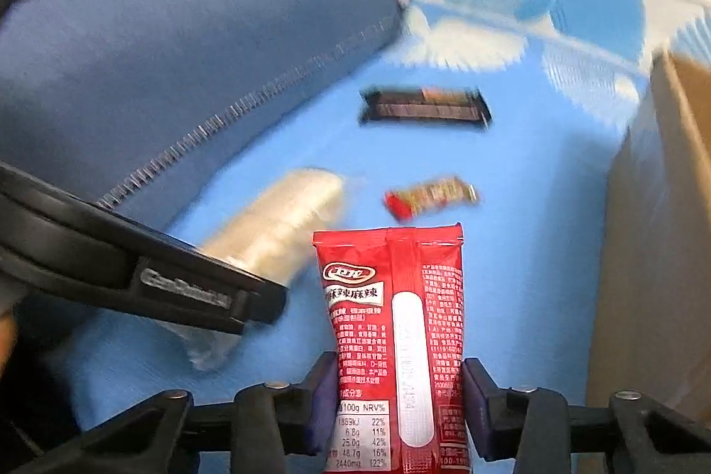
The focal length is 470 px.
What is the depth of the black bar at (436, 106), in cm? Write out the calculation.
True size ~ 12.4 cm
Edge pixels: (363, 104), (489, 109)
Size in pixels = sqrt((489 - 363)**2 + (109 - 104)**2) = 126 px
Depth = focal length * true size / size in pixels = 470 * 12.4 / 126 = 46.3 cm
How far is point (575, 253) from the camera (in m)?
0.337
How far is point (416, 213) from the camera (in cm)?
33.8
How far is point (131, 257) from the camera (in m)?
0.116
